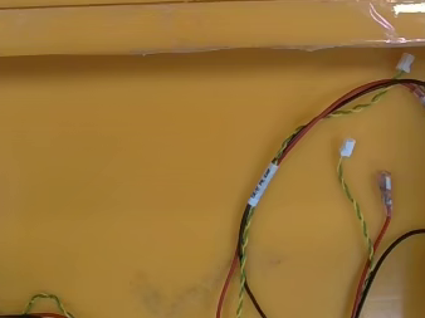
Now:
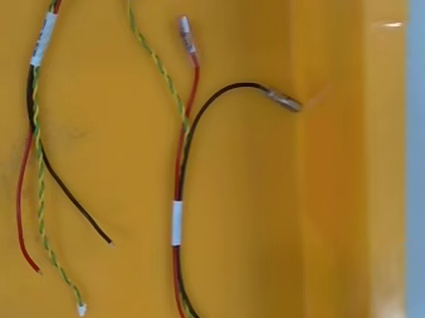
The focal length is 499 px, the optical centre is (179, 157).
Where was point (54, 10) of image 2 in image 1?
[277, 163]
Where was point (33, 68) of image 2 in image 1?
[249, 207]
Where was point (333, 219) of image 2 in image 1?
out of view
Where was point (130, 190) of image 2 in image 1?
[311, 310]
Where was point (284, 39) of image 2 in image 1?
out of view
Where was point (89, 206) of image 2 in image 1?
out of view
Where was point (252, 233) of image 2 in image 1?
out of view
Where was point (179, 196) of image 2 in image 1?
out of view
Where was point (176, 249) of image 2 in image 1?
out of view
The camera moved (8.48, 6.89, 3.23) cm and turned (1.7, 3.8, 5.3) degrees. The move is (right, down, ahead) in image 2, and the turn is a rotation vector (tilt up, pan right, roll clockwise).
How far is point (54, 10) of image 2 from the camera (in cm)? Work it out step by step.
Same point in image 1: (277, 163)
Lens distortion: small
Without the rotation = (277, 163) rotated by (-1.7, -3.8, -5.3) degrees = (244, 170)
Disparity in x = 244 - 54 = 190 px
Pixels from centre = 244 - 179 = 65 px
Depth = (focal length · move right - pixels from centre · move ahead) / disparity = (499 · 8.48 - 65 · 3.23) / 190 = (4231.52 - 209.95) / 190 = 4021.57 / 190 = 21.2 cm
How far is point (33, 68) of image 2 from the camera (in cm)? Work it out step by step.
Same point in image 1: (249, 207)
Lens distortion: small
Without the rotation = (249, 207) rotated by (-1.7, -3.8, -5.3) degrees = (221, 216)
Disparity in x = 221 - 33 = 188 px
Pixels from centre = 221 - 179 = 42 px
Depth = (focal length · move right - pixels from centre · move ahead) / disparity = (499 · 8.48 - 42 · 3.23) / 188 = (4231.52 - 135.66) / 188 = 4095.86 / 188 = 21.8 cm
